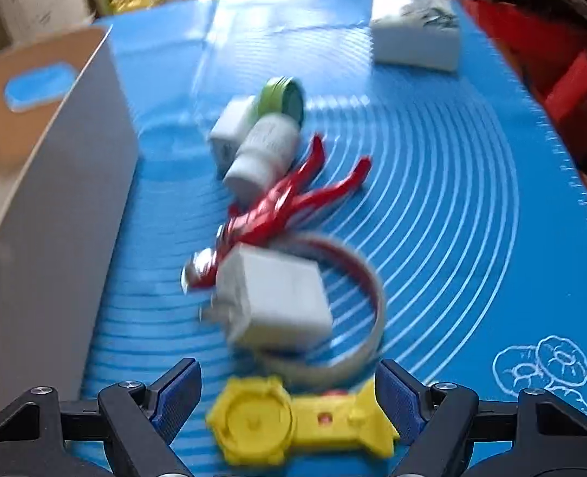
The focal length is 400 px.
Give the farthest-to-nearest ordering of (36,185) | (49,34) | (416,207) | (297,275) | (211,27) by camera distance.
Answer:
(49,34)
(211,27)
(416,207)
(297,275)
(36,185)

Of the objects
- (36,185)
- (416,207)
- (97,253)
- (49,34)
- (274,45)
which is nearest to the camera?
(36,185)

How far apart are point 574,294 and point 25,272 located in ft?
1.050

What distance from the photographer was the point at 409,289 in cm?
23.7

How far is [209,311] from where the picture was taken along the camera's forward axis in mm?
202

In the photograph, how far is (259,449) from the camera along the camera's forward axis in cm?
16.8

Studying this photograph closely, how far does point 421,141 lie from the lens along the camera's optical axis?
314 mm

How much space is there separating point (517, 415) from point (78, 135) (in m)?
0.234

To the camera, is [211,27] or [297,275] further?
[211,27]

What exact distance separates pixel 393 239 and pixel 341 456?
5.51 inches

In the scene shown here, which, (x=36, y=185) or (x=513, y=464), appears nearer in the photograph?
(x=513, y=464)

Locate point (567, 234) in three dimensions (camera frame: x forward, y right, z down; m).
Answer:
(0.254, 0.205, -0.008)

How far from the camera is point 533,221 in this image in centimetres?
26.3

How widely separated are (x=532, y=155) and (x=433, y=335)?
0.657 ft

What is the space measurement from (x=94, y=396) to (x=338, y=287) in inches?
6.36

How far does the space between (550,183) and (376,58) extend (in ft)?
0.698

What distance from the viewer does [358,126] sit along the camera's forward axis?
32.8cm

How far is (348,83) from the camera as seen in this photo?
14.49 inches

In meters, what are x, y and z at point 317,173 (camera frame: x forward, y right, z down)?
(0.293, 0.017, -0.048)

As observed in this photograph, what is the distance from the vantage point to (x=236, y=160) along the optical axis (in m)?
0.267

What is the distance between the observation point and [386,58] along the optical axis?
0.383 meters

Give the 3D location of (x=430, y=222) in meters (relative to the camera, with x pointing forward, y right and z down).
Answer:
(0.266, 0.093, -0.012)

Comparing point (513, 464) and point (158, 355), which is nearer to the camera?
point (513, 464)
